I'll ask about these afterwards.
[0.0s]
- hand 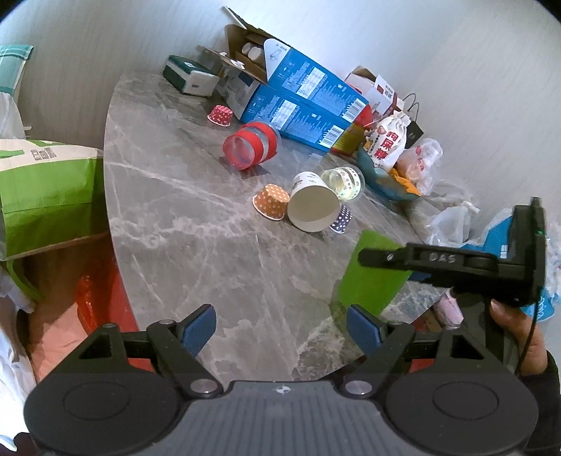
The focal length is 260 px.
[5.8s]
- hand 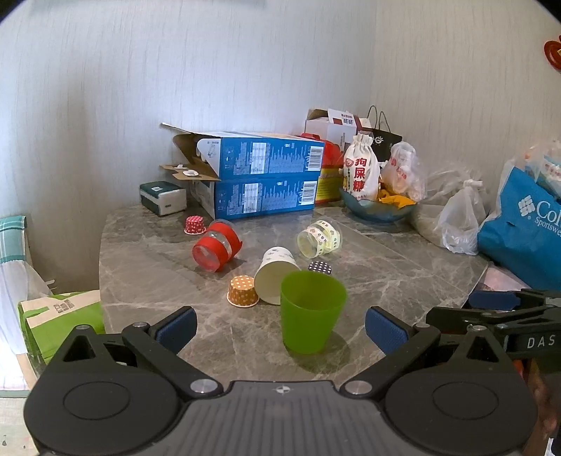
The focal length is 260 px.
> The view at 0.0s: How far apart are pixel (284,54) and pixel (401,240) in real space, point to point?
49 cm
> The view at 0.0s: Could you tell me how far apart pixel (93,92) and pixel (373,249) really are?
74 cm
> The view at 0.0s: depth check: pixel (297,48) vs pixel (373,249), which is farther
pixel (297,48)
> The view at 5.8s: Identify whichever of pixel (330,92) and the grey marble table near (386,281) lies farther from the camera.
pixel (330,92)
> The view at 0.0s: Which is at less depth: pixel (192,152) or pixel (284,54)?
pixel (192,152)
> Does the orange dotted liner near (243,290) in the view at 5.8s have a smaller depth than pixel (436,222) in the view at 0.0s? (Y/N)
Y
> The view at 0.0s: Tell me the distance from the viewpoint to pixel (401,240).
57 cm
